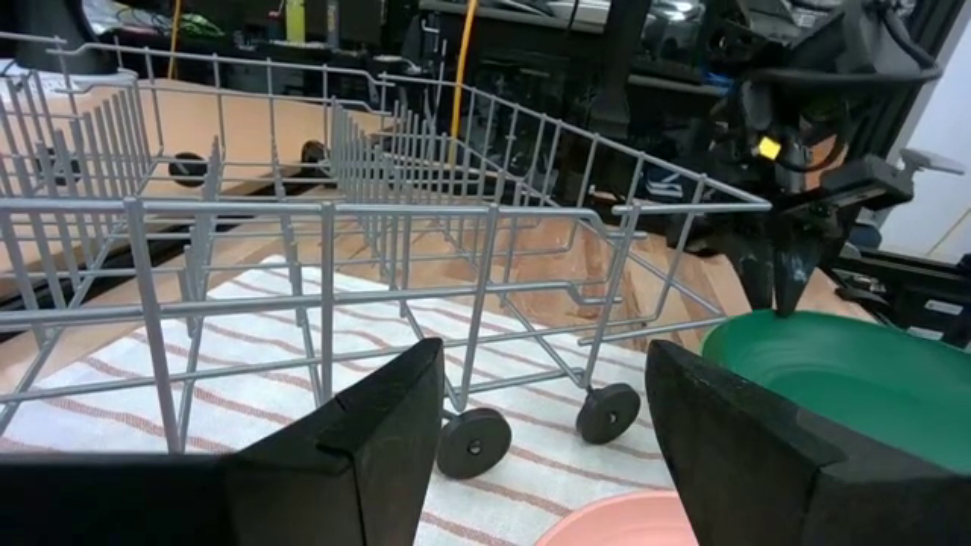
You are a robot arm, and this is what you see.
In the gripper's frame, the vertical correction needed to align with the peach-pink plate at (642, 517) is 11.8 cm down.
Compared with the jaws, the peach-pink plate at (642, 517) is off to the right.
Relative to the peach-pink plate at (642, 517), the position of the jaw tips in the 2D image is higher.
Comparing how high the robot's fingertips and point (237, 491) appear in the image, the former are higher.
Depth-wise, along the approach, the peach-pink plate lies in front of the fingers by 7.0 cm.
